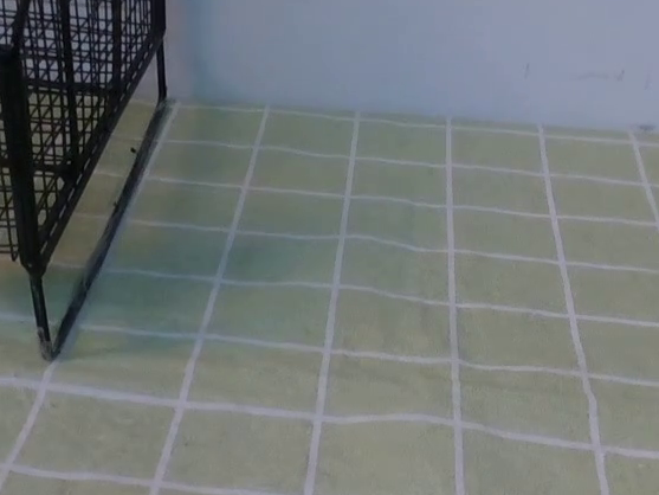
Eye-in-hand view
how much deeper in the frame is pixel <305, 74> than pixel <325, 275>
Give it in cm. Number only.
13.1

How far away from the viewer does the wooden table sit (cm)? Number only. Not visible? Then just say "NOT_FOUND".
NOT_FOUND

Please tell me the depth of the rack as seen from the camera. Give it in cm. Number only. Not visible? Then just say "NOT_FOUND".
34.8

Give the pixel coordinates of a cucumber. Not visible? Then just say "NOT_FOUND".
NOT_FOUND

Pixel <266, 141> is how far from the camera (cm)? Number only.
57.3

